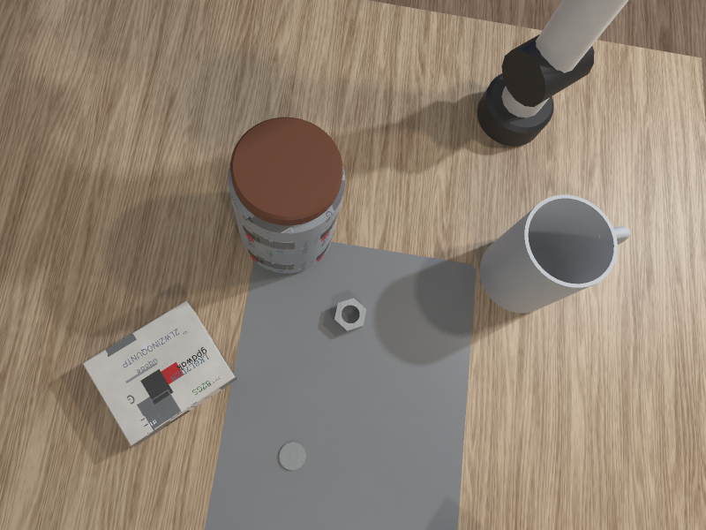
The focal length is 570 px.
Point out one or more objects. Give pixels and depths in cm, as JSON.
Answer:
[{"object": "nut", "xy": [356, 308], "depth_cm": 50.0}, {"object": "box", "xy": [159, 373], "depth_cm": 44.9}, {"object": "jar", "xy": [286, 193], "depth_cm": 38.5}, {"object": "mug", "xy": [558, 247], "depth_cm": 52.2}]

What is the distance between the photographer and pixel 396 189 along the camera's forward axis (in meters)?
0.55

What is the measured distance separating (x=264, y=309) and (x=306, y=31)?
0.956 feet

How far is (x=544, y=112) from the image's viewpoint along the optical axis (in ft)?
1.80

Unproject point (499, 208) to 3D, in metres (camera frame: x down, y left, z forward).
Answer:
(-0.056, -0.143, 0.555)

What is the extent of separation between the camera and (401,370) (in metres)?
0.50

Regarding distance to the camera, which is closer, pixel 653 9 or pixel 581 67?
pixel 581 67

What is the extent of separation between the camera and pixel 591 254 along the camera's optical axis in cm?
47.4

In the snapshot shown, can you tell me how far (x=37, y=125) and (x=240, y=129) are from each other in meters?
0.18

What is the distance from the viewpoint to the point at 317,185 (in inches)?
15.33

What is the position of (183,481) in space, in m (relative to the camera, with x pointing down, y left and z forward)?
(0.175, 0.137, 0.458)

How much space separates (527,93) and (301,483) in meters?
0.38

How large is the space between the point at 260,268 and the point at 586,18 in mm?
326

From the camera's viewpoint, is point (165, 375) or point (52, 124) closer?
point (165, 375)

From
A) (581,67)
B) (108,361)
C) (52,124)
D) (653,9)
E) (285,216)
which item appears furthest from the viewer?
(653,9)

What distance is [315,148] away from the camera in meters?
0.40

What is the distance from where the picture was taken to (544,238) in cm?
52.8

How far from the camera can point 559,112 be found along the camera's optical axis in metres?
0.59
